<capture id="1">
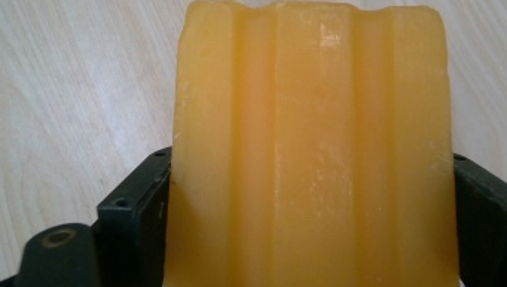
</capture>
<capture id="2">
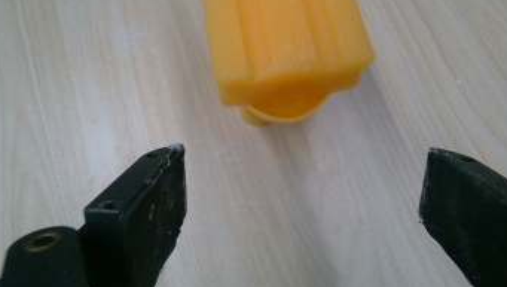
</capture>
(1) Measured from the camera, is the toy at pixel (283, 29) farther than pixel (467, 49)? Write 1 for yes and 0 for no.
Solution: 0
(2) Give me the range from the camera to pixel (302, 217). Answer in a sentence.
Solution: Measured from the camera, pixel (302, 217) is 8.0 inches away.
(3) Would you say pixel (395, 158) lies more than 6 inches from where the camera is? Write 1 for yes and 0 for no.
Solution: 1
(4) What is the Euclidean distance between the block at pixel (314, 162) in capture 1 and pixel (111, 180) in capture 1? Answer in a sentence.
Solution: Taking depth into account, the block at pixel (314, 162) in capture 1 and pixel (111, 180) in capture 1 are 4.3 inches apart.
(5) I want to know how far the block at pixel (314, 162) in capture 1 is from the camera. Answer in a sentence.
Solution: Along the camera's viewing axis, the block at pixel (314, 162) in capture 1 is 2.9 inches out.
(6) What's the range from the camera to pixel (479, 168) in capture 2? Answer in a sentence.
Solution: The range from the camera to pixel (479, 168) in capture 2 is 3.0 inches.
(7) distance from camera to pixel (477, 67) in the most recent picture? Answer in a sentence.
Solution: Seen from the camera, pixel (477, 67) in the most recent picture lies at a depth of 9.1 inches.
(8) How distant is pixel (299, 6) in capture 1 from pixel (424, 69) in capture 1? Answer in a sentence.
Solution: In the real scene, pixel (424, 69) in capture 1 and pixel (299, 6) in capture 1 are separated by 1.4 inches, point to point.
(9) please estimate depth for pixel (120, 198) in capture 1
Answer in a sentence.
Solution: The range from the camera to pixel (120, 198) in capture 1 is 2.6 inches.
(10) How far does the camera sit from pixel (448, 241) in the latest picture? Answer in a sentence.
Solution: From where the picture was taken, pixel (448, 241) in the latest picture is about 3.3 inches away.
